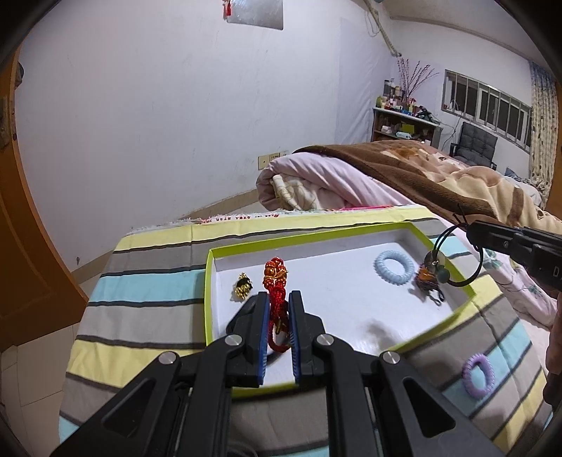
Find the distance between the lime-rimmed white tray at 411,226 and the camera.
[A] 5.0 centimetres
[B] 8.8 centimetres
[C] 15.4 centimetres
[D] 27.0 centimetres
D

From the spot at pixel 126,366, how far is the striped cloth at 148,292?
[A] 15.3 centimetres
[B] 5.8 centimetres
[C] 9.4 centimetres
C

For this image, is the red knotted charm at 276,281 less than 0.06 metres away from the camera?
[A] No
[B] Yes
A

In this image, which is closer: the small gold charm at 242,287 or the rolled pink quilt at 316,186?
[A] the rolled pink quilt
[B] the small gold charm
B

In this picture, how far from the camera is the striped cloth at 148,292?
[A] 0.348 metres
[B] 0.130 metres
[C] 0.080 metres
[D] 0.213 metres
D

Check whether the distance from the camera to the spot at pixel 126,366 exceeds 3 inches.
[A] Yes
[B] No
A

